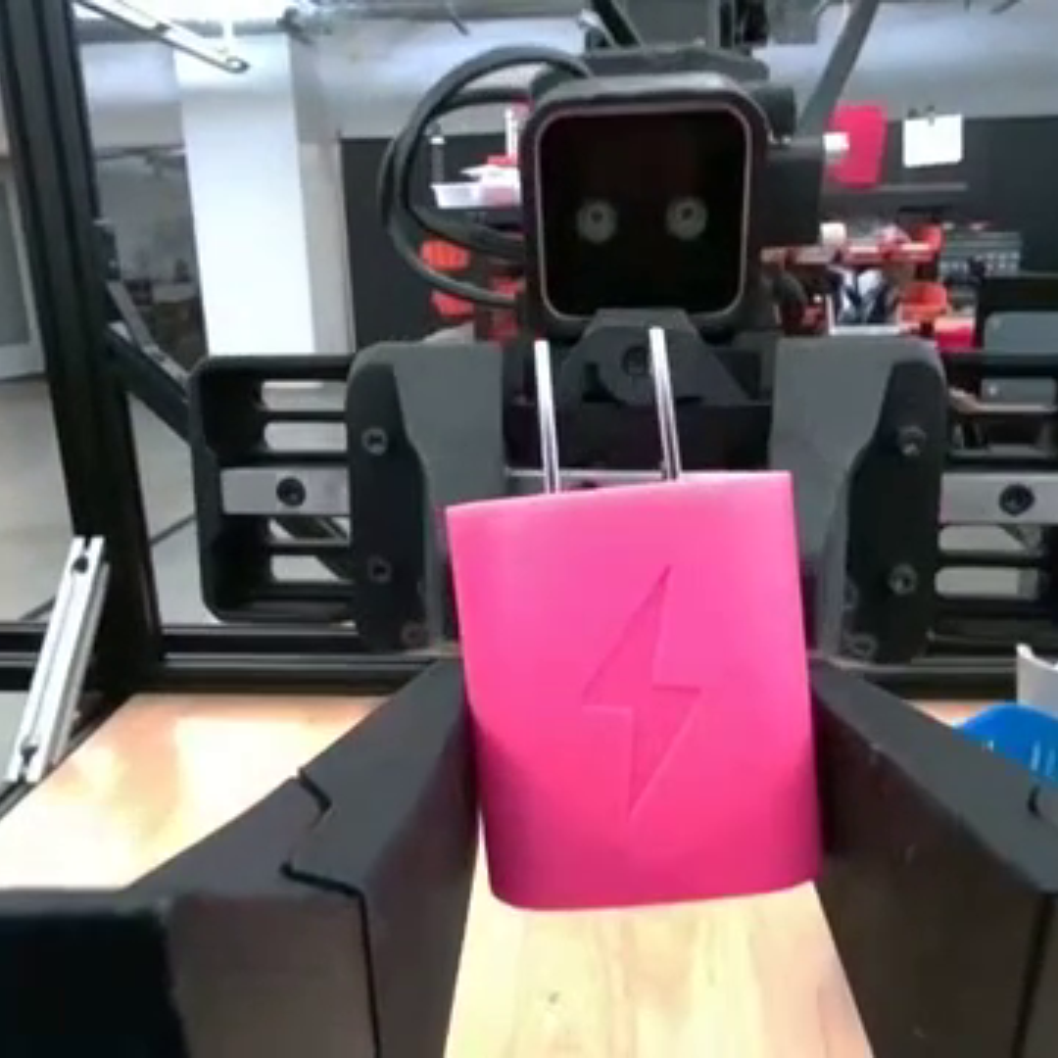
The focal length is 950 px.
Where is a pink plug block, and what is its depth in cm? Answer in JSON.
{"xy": [630, 586], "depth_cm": 8.5}
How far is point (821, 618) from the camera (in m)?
0.163
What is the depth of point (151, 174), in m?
4.765
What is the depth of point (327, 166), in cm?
483.2
